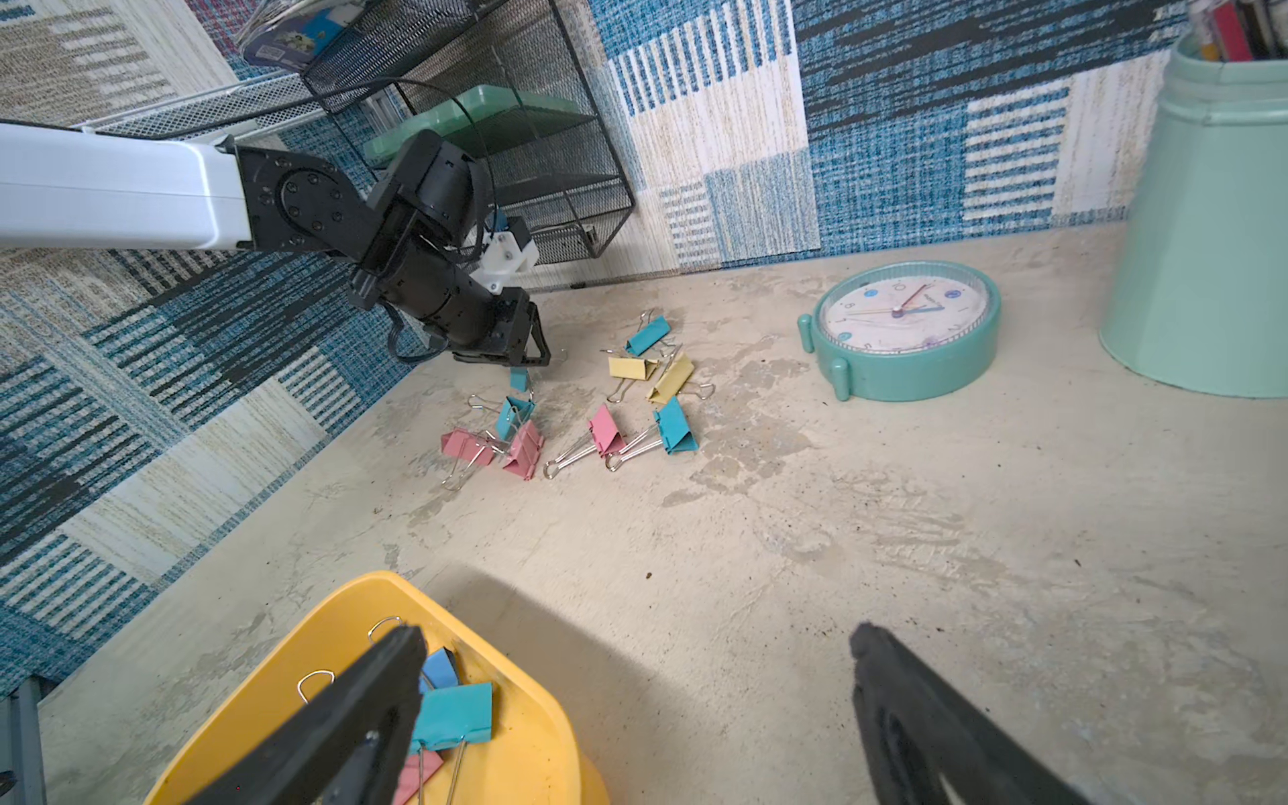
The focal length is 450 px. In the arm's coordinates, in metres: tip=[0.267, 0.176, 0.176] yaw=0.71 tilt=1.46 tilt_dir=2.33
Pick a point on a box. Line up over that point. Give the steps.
Box: pixel (528, 738)
Spot straight below the gripper: below the picture
Offset right in the picture ≈ -0.125 m
Offset up in the picture ≈ 0.061 m
Picture right, in the arm's axes = (cos(yaw), sin(yaw)) = (cos(0.71), sin(0.71)) = (0.758, 0.652)
Picture up, in the arm's axes = (-sin(yaw), cos(yaw)) = (-0.652, 0.758)
Move = offset right × picture right + offset up × picture up = -0.125 × (0.758, 0.652) + 0.061 × (-0.652, 0.758) = (-0.135, -0.035) m
New position = tip + move = (0.267, 0.176) + (-0.135, -0.035) = (0.132, 0.141) m
Distance to move = √((-0.135)² + (-0.035)²) = 0.139 m
Lined up already (within 0.02 m)? 0.139 ≥ 0.02, so no
